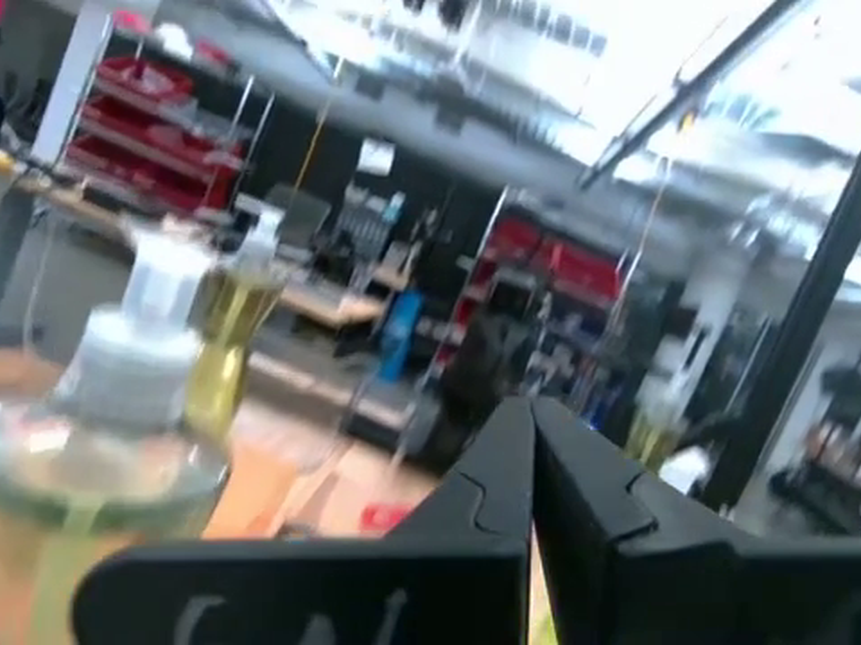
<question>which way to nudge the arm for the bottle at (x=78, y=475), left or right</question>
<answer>left</answer>
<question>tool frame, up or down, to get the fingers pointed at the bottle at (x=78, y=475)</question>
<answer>down</answer>
